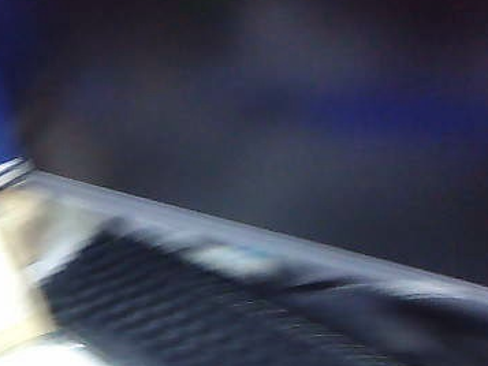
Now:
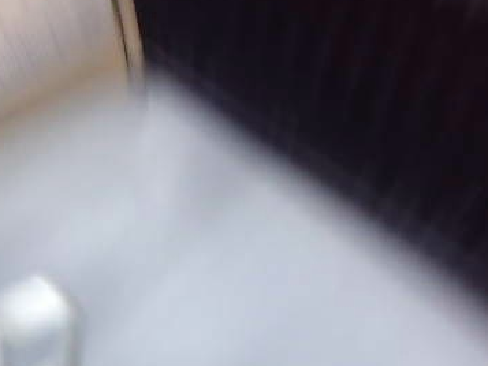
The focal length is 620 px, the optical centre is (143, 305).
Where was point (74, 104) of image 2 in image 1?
[3, 363]
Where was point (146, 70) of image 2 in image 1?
[48, 338]
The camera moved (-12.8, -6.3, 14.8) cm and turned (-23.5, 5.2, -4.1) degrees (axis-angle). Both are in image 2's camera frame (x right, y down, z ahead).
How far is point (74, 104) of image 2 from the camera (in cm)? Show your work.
Same point in image 1: (3, 363)
Lens distortion: small
With the camera's turn undone = (3, 363) rotated by (23.5, -5.2, 4.1) degrees = (-62, 86)
Shift in x = -62 − 74 = -136 px
Pixels from centre = -62 − 143 = -205 px
Depth = (focal length × move right − pixels from centre × move ahead) ÷ shift = (620 × (-12.8) − (-205) × 14.8) ÷ (-136) = (-7936 − (-3034)) ÷ (-136) = -4902 ÷ (-136) = 36.0 cm
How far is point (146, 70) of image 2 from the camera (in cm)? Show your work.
Same point in image 1: (48, 338)
Lens distortion: small
With the camera's turn undone = (48, 338) rotated by (23.5, -5.2, 4.1) degrees = (-13, 62)
Shift in x = -13 − 146 = -159 px
Pixels from centre = -13 − 143 = -156 px
Depth = (focal length × move right − pixels from centre × move ahead) ÷ shift = (620 × (-12.8) − (-156) × 14.8) ÷ (-159) = (-7936 − (-2308.8)) ÷ (-159) = -5627.2 ÷ (-159) = 35.4 cm
